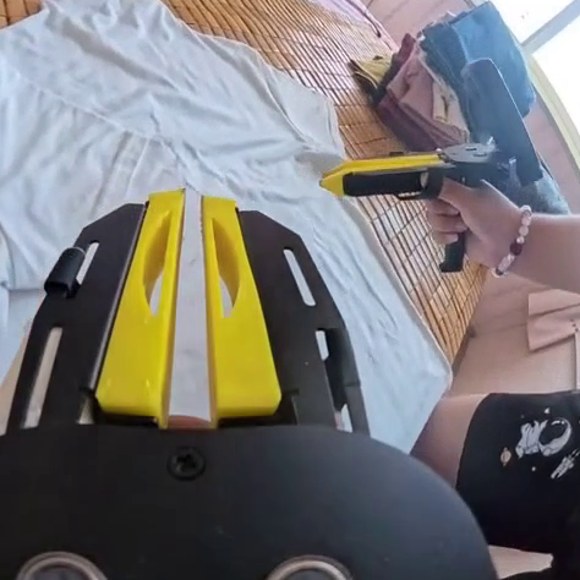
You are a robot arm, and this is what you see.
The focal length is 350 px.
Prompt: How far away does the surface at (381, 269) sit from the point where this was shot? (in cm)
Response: 45.7 cm

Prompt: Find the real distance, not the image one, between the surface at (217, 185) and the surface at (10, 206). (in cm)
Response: 18.5 cm

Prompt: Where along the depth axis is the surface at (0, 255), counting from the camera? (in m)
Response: 0.166 m

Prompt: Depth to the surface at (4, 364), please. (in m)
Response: 0.160 m

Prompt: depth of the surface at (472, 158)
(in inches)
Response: 10.3 in

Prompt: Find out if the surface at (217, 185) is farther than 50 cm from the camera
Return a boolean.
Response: false

